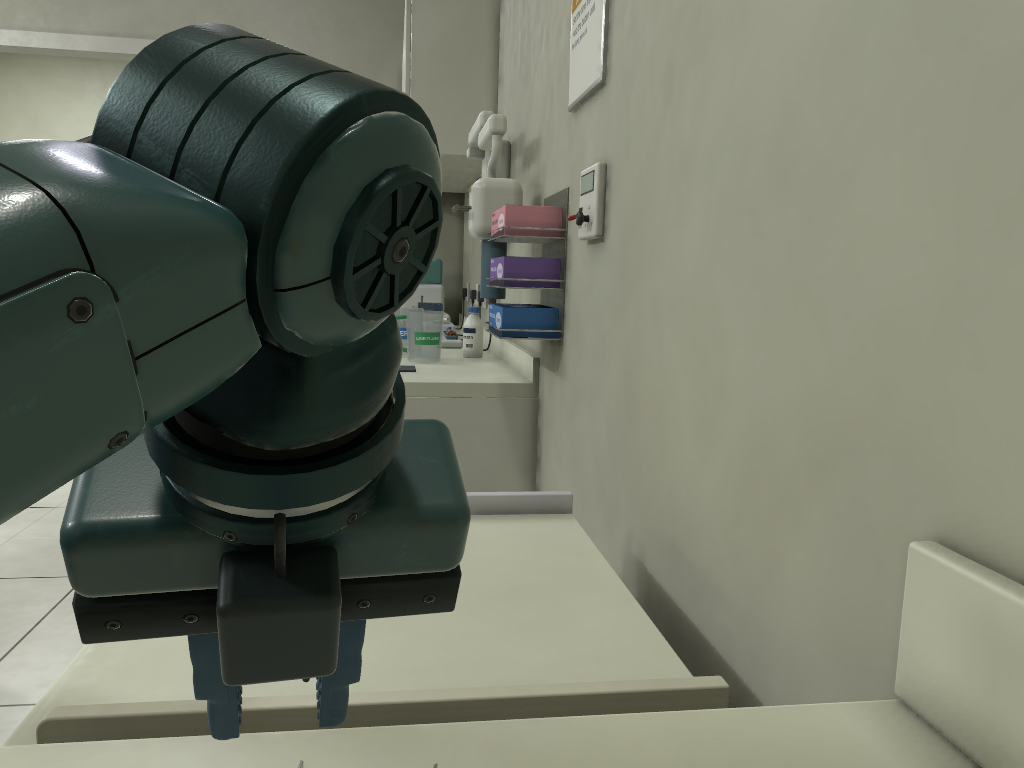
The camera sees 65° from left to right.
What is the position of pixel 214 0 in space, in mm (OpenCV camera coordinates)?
(-1342, -1730, 3606)

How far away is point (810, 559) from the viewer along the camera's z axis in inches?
25.67

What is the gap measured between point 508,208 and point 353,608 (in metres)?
1.381

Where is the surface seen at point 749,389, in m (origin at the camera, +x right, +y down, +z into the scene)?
(0.228, 0.005, 0.767)

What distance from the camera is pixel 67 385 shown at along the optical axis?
0.128 metres

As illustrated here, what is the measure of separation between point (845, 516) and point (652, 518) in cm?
45.6

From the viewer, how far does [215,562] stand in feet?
0.729

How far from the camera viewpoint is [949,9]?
49.5 cm

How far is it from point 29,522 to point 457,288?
2.174m

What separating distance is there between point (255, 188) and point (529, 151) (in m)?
1.964

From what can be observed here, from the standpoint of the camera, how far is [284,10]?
365.4 centimetres

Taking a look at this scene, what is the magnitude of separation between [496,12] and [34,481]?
2781 millimetres

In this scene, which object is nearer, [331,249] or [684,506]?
[331,249]

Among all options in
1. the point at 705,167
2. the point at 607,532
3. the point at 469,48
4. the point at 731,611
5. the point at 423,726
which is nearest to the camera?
the point at 423,726

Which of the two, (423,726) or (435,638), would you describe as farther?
(435,638)

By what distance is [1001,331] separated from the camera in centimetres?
45.0

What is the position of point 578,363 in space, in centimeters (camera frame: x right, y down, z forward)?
(12.2, -3.8, 147.2)

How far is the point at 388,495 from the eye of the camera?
235 mm

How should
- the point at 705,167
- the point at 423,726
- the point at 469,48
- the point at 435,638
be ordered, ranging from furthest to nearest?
the point at 469,48 > the point at 705,167 > the point at 435,638 > the point at 423,726

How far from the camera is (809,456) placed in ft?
2.150

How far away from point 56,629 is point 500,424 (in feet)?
5.424

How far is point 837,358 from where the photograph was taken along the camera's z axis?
2.020 feet

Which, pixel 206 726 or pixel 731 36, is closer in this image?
pixel 206 726
